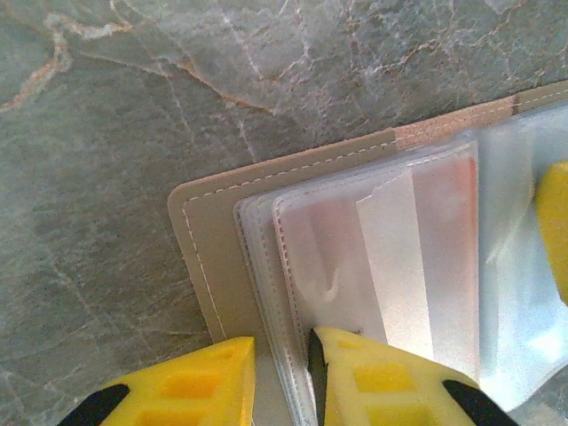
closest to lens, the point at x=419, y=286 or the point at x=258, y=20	The point at x=258, y=20
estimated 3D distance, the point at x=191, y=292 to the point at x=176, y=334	1.2 cm
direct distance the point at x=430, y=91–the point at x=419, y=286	5.5 cm
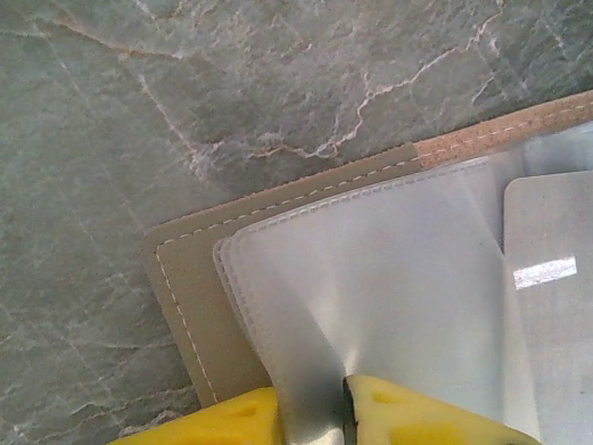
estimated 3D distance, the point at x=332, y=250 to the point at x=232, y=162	2.7 cm
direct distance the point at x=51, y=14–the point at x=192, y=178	3.9 cm
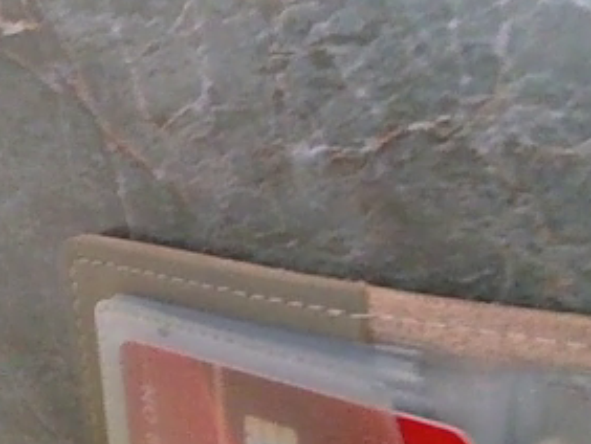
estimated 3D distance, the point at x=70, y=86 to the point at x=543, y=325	8.0 cm
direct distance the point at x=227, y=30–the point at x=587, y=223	5.1 cm
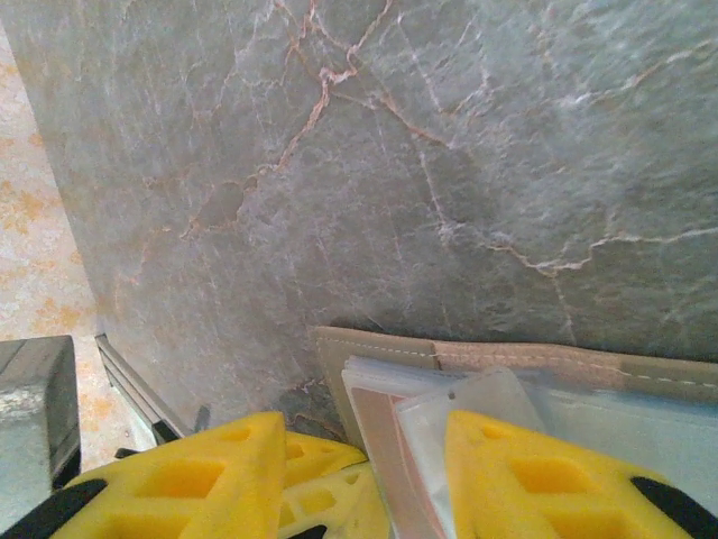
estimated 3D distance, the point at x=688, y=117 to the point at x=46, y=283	62.9 cm
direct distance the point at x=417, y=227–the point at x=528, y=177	3.2 cm
